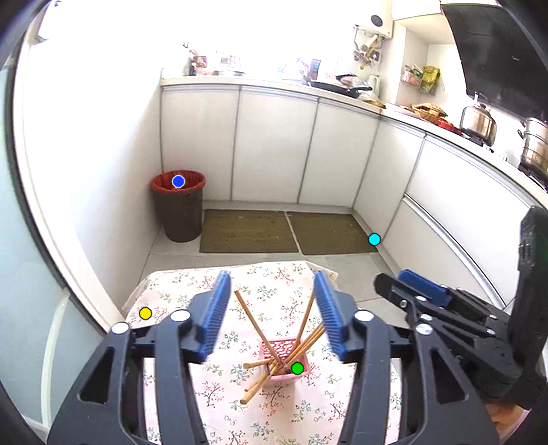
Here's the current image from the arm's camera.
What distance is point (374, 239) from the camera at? about 119.4 cm
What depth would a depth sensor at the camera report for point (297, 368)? about 31.3 cm
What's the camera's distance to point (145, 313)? about 40.4 cm
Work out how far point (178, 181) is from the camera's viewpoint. about 100.0 cm
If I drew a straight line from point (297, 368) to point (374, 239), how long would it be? about 106.5 cm
